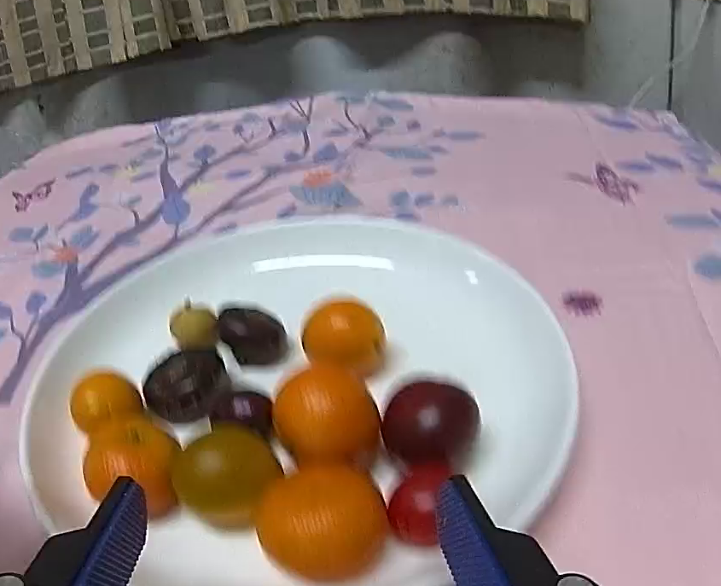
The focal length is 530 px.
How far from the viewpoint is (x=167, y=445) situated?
19.1 cm

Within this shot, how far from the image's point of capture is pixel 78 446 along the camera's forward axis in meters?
0.213

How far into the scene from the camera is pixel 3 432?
239 mm

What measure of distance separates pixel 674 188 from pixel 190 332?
0.418 m

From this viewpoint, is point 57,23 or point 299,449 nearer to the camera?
point 299,449

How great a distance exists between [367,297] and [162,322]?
0.401ft

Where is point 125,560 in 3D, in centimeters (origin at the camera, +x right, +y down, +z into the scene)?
(-4.7, 5.4, 8.9)

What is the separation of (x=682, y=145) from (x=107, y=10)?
0.996 m

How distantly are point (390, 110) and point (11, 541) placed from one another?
0.559 metres

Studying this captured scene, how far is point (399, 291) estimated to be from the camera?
30.3 centimetres

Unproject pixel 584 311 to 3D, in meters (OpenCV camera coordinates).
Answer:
(0.131, 0.008, 0.288)

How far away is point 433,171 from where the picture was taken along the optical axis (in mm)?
462

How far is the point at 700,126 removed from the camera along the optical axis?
94.7cm

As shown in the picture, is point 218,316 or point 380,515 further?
point 218,316

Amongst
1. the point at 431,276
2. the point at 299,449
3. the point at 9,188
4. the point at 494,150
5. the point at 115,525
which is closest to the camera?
the point at 115,525

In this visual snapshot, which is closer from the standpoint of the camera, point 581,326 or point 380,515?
point 380,515

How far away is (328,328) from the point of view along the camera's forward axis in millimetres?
241

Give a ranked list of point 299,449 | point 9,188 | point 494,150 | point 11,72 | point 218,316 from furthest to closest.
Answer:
point 11,72
point 9,188
point 494,150
point 218,316
point 299,449

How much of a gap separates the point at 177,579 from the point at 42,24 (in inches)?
49.21

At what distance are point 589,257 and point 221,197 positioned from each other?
12.06 inches

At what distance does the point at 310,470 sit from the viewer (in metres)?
0.170

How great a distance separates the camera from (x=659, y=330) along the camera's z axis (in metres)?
0.265

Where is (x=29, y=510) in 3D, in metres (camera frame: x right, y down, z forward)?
(-0.155, 0.101, 0.196)
